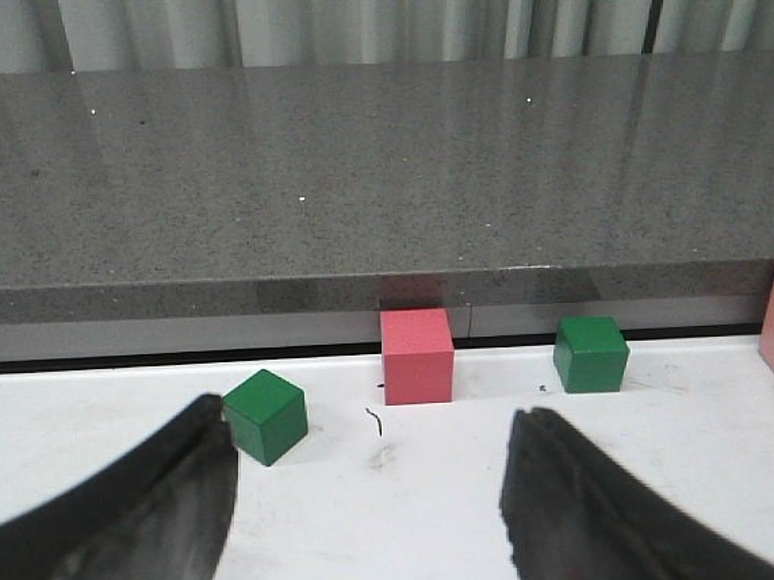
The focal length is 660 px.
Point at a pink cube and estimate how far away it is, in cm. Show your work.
Position in the image: (416, 334)
Opposite edges: (415, 310), (420, 402)
Size in pixels = sqrt((420 - 415)**2 + (402 - 310)**2) = 92 px
Physical size ~ 8.1 cm
Depth = focal length * physical size / size in pixels = 660 * 8.1 / 92 = 58.1 cm
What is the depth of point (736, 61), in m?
1.06
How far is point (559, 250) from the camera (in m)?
0.61
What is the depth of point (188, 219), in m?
0.67
